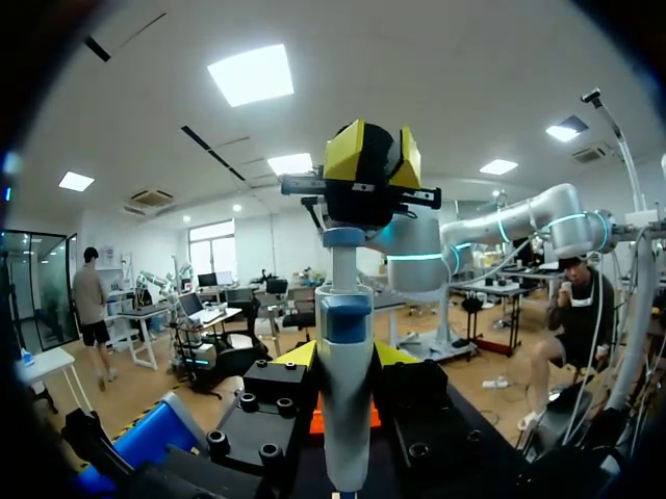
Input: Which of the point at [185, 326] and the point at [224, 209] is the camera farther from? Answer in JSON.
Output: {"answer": "point at [224, 209]"}
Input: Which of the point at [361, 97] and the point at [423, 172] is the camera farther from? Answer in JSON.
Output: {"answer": "point at [423, 172]"}
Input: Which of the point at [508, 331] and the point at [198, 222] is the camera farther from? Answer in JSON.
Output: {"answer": "point at [198, 222]"}
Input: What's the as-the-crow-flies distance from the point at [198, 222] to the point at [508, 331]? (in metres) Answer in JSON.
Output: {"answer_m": 6.82}
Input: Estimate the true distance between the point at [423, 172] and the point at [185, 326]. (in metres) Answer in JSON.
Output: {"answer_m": 4.22}
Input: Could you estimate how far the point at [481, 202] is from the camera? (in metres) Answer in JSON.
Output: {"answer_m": 5.67}
